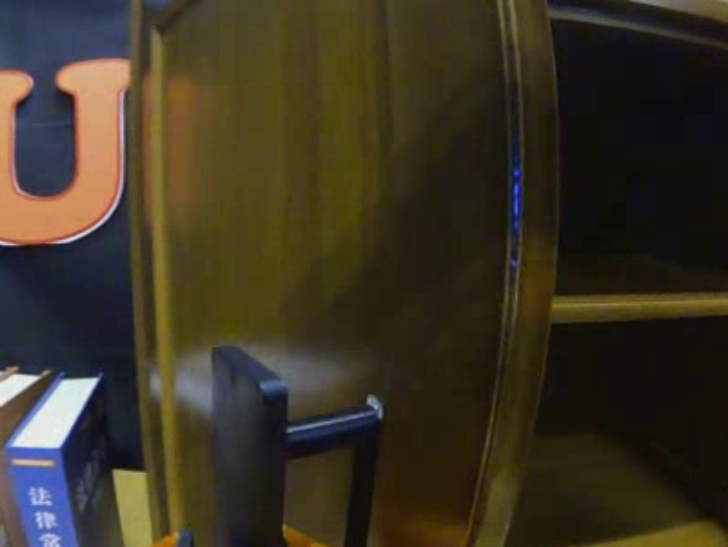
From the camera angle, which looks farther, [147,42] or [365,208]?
[147,42]

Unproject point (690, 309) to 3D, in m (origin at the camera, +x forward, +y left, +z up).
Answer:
(0.350, -0.225, -0.026)

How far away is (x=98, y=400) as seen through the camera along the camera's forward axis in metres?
0.439

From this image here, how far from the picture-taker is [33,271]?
72.2 centimetres

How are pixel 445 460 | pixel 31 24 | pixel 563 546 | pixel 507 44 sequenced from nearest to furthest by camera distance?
pixel 507 44
pixel 445 460
pixel 563 546
pixel 31 24

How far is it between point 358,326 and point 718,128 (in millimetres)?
534

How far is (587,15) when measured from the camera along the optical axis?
318 millimetres

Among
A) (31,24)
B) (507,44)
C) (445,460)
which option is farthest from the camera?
(31,24)

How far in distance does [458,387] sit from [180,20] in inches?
9.69

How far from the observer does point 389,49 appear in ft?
0.460

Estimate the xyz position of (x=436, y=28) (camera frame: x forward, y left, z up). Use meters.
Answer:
(0.126, -0.020, 0.065)

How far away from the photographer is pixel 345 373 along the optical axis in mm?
170

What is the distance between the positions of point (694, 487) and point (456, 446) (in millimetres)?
569

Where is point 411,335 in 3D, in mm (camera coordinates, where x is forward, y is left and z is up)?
(147, -12, -18)

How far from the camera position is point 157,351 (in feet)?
1.064

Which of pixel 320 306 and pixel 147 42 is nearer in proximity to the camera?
pixel 320 306

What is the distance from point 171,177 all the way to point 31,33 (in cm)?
61.4

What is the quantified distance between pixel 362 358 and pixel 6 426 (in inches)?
13.24

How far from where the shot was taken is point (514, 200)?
11.8 cm

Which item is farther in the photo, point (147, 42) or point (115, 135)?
point (115, 135)

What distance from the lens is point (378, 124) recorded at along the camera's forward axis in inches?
5.84

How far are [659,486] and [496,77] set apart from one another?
2.063 ft

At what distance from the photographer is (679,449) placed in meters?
0.576
